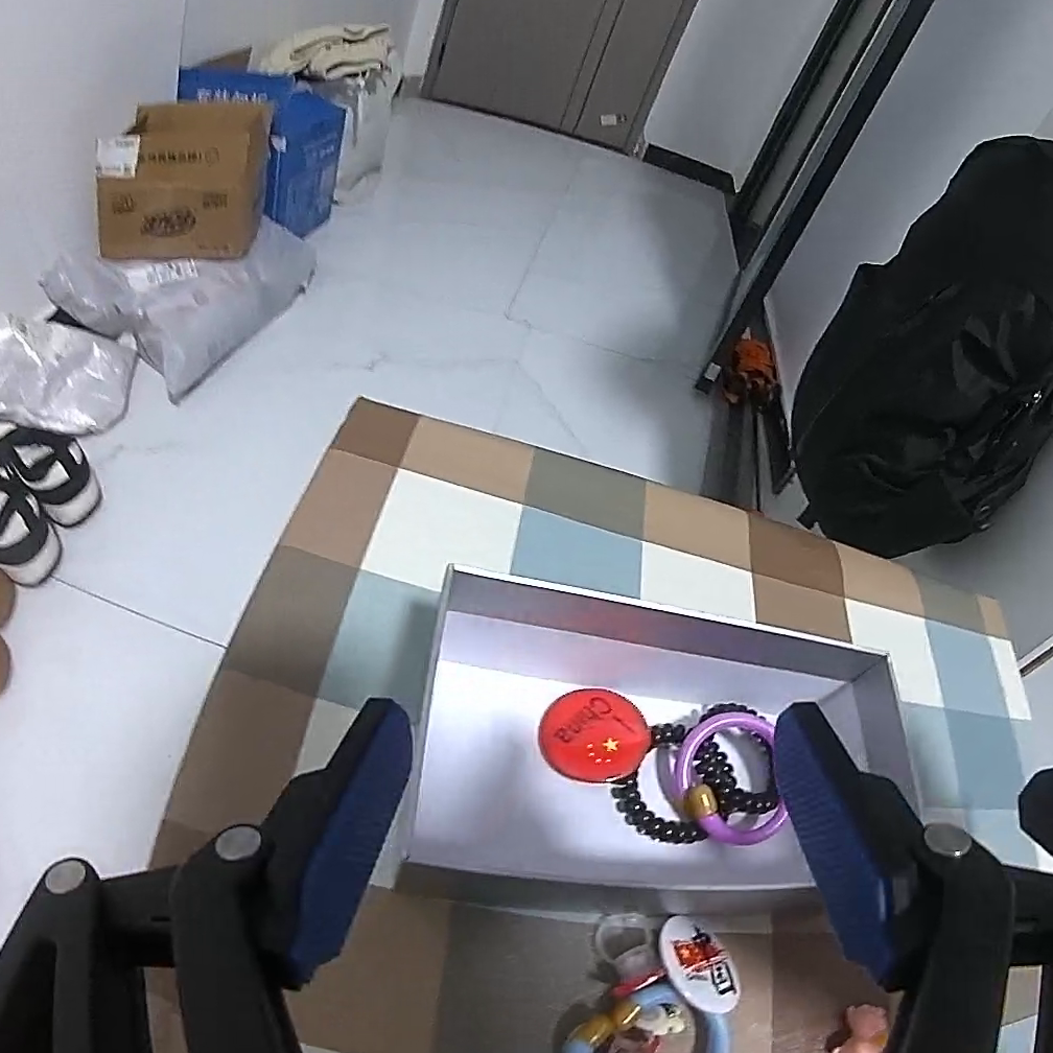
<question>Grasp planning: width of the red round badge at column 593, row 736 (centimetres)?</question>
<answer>4.2 cm, roughly.</answer>
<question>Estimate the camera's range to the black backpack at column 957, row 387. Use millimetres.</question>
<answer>Its depth is about 447 mm.</answer>
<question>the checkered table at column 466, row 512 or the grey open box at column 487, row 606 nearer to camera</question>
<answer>That's the grey open box.</answer>
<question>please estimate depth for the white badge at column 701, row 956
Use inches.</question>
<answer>Around 7.6 in.</answer>
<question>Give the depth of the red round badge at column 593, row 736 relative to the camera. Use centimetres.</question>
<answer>Estimated at 23.9 cm.</answer>
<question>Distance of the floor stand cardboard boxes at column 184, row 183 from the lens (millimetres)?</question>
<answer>That's 685 mm.</answer>
